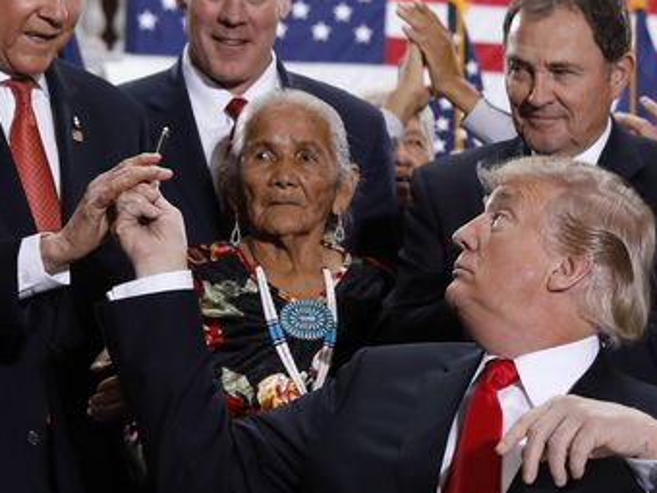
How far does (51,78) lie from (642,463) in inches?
62.8

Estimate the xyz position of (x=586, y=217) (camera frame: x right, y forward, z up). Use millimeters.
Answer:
(387, 2924, 44)

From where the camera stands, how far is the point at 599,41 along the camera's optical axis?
12.3ft

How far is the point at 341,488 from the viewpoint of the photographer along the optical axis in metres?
2.81

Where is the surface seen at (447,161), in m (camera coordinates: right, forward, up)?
(0.23, 3.81, 0.17)

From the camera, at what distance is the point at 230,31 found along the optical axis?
407 cm

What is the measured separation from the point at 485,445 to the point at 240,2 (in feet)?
5.15

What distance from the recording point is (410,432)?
2.83 meters

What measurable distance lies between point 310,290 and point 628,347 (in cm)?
60

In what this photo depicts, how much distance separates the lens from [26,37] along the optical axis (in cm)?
354

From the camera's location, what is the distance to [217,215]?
3907 mm

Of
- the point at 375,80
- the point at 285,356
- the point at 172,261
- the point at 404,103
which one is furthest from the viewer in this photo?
the point at 375,80

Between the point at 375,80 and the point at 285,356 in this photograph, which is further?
the point at 375,80

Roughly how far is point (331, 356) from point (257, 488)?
64 cm

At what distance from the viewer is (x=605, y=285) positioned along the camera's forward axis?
291cm

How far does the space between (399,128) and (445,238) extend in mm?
1427

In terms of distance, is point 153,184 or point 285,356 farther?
point 285,356

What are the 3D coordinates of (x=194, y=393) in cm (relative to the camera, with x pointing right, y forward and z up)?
(-19, 278, -21)

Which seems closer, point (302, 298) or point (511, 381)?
point (511, 381)

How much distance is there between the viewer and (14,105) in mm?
3564

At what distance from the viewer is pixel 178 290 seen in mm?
2750

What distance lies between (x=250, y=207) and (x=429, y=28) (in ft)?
3.46

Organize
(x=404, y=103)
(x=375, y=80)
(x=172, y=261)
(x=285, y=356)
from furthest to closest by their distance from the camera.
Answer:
(x=375, y=80), (x=404, y=103), (x=285, y=356), (x=172, y=261)
